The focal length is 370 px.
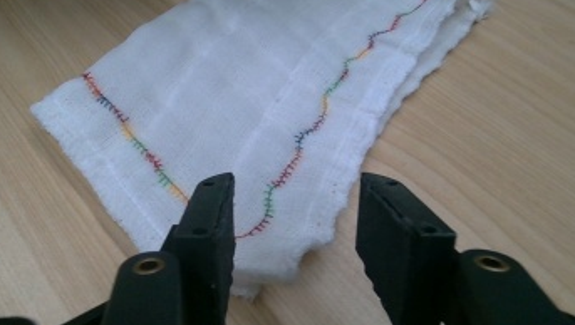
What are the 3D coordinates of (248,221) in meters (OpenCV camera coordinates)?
(-0.017, 0.026, 0.157)

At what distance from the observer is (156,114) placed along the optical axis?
184 millimetres

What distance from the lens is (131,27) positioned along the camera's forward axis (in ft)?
0.71

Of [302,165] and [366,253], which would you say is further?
[302,165]

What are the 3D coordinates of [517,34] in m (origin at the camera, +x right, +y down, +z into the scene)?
(0.159, -0.089, 0.264)

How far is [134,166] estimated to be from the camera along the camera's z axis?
16.6cm

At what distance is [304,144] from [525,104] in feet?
0.47

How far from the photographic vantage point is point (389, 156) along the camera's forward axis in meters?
0.19

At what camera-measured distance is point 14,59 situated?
0.19 m

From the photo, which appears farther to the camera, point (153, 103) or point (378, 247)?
point (153, 103)

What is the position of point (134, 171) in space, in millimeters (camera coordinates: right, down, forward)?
(-71, 4, 165)

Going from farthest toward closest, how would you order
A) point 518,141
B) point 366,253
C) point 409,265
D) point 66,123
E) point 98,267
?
point 518,141 > point 66,123 > point 98,267 > point 366,253 > point 409,265

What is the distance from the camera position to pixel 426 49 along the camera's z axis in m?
0.24

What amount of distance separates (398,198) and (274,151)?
0.331 ft

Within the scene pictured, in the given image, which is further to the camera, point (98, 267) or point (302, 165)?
point (302, 165)

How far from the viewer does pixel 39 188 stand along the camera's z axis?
6.07 inches

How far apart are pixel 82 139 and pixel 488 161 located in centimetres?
20.6

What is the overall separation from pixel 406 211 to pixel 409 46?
184 millimetres

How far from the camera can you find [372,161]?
187 millimetres

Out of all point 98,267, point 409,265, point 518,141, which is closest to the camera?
point 409,265

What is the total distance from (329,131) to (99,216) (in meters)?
0.12

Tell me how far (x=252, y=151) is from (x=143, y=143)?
5.3 centimetres

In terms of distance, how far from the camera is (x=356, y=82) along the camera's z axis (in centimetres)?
21.1
